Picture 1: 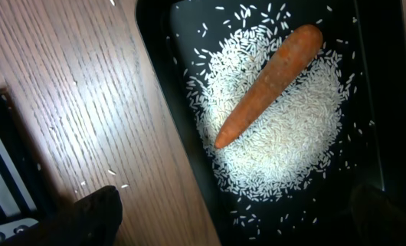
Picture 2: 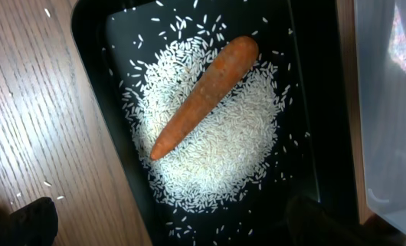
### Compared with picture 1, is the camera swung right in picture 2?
Yes

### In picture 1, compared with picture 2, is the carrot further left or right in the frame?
Right

